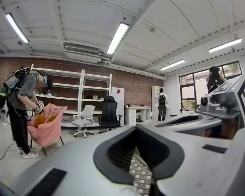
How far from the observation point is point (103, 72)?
2.785 m

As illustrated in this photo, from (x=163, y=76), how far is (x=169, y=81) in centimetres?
46.3

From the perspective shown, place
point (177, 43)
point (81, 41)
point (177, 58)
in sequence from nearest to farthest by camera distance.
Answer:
point (177, 43) → point (81, 41) → point (177, 58)

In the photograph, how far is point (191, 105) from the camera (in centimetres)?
290.3

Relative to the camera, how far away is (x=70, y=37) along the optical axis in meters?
1.464

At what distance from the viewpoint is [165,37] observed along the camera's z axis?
1.370 m

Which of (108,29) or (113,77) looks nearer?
(108,29)

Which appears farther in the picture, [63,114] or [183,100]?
[183,100]

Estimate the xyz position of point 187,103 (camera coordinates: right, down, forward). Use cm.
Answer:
(336.9, 38.7, 309.8)

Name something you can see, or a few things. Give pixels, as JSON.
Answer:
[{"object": "person", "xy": [19, 108]}, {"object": "pink chair", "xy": [48, 125]}]

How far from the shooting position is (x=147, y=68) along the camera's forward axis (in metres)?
3.166

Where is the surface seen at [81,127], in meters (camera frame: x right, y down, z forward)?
(-0.969, 0.688, 1.630)

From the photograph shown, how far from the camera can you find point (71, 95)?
2316 millimetres

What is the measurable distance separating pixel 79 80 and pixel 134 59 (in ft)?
7.230

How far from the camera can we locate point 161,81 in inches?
164.45

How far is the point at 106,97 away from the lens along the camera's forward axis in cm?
209.2

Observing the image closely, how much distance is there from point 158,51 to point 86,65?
2.633 meters

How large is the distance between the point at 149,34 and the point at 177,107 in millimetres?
3865
